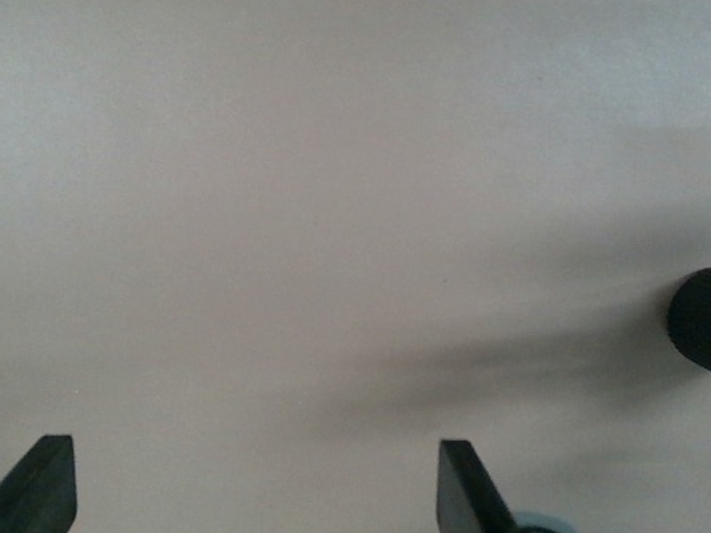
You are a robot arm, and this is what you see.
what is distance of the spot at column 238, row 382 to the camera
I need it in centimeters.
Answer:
Close to 57.6 centimeters.
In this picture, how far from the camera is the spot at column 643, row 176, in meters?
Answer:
Estimated at 0.579 meters.
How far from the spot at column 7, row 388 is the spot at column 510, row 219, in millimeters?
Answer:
They're about 490 millimeters apart.
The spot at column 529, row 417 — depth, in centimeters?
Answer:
The camera is 61.1 centimeters from the spot at column 529, row 417.
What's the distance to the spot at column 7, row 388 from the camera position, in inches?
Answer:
21.8 inches or so.
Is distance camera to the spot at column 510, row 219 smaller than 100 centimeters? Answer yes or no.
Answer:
Yes
